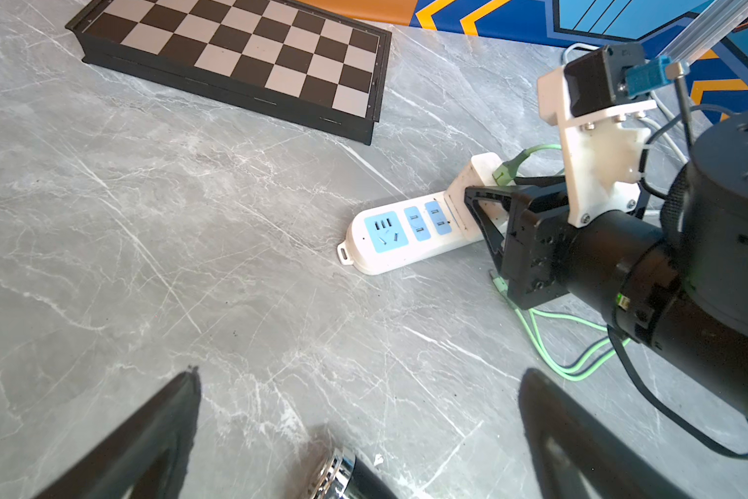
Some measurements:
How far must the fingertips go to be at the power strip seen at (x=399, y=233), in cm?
20.9 centimeters
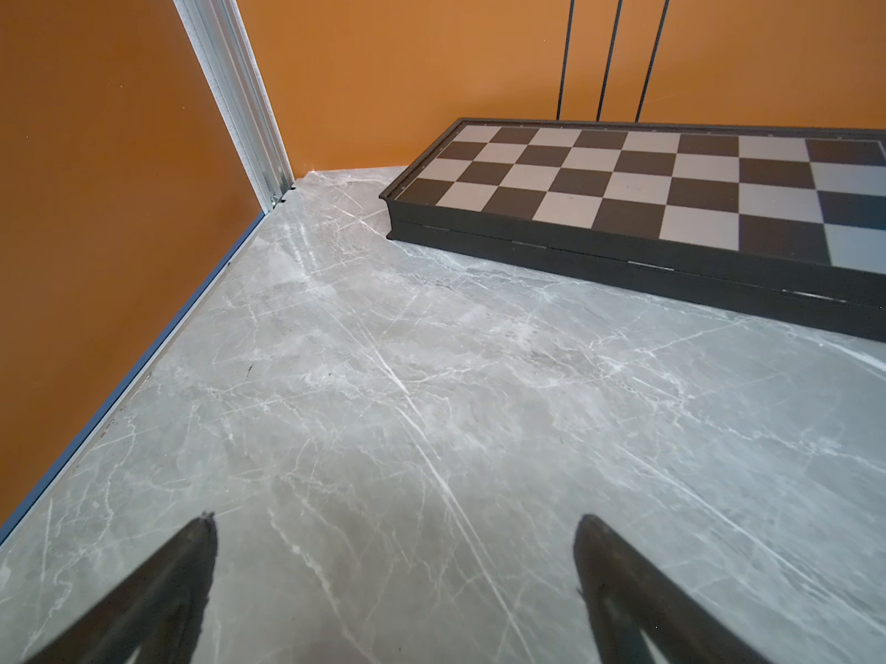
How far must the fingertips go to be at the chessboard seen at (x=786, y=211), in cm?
27.1 centimeters
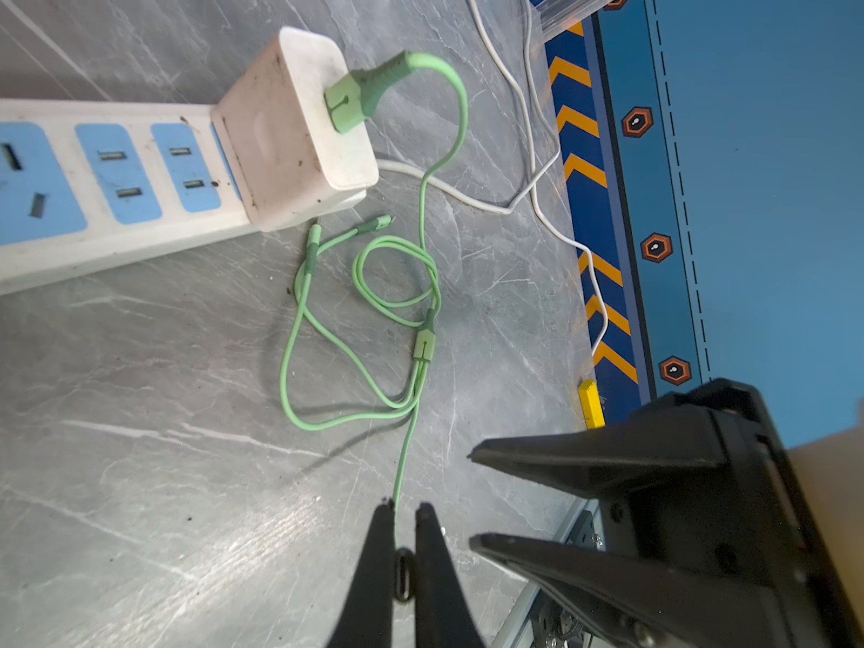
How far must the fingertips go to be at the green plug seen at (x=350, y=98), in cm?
13.0 centimeters
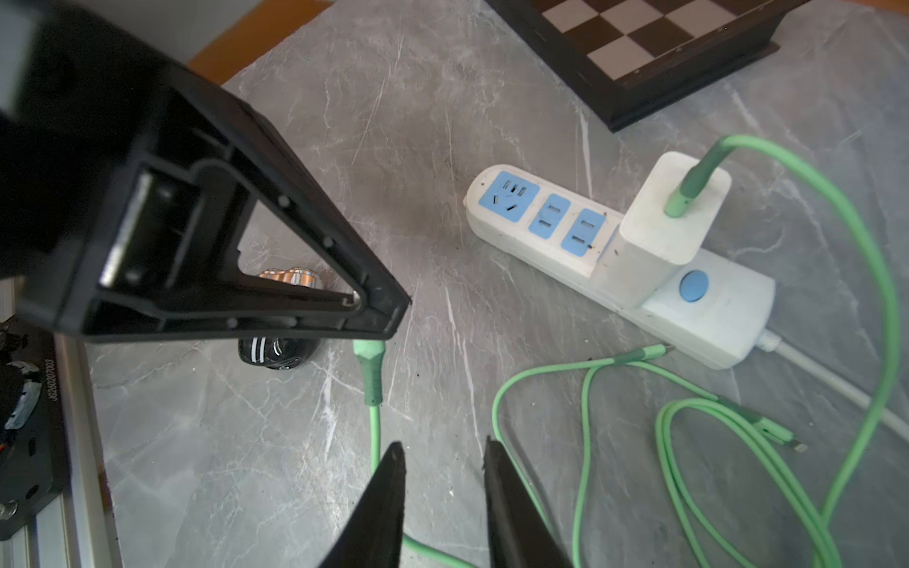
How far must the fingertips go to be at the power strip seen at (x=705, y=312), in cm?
16.7 centimeters
